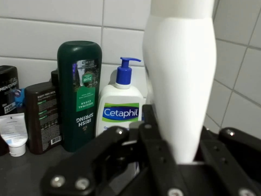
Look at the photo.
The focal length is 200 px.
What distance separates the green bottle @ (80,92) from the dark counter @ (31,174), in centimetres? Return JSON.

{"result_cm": 17.6}

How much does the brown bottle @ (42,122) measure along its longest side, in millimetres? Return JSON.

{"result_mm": 144}

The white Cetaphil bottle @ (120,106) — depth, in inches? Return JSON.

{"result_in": 15.9}

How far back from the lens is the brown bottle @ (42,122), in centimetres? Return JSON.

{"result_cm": 39.0}

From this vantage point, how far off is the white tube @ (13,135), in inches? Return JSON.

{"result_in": 15.4}

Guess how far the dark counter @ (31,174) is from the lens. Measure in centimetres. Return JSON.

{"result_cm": 36.6}

